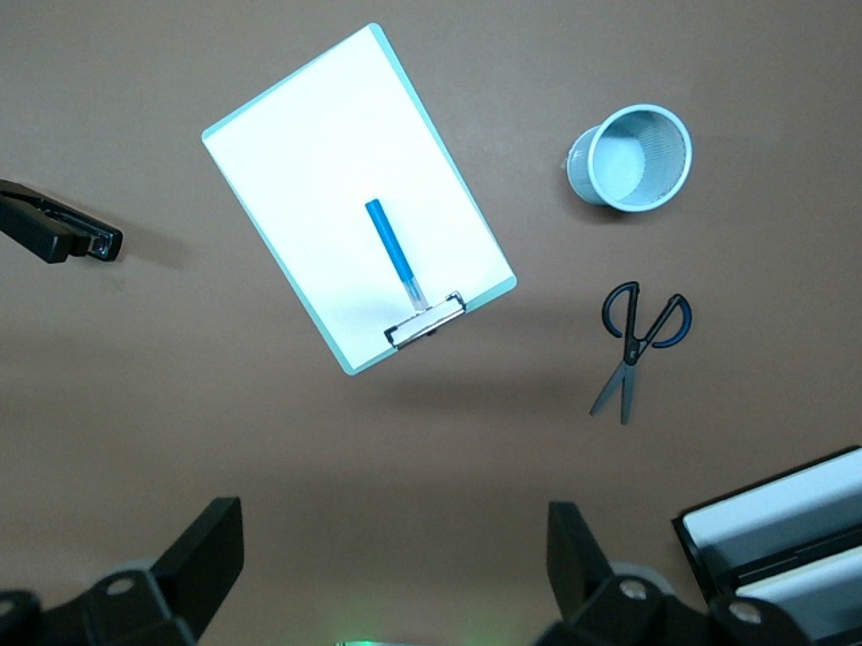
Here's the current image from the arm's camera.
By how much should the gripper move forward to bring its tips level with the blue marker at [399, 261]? 40.6 centimeters
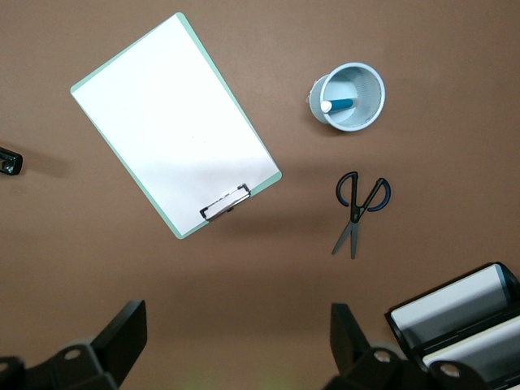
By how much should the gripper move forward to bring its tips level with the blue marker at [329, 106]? 26.3 centimeters
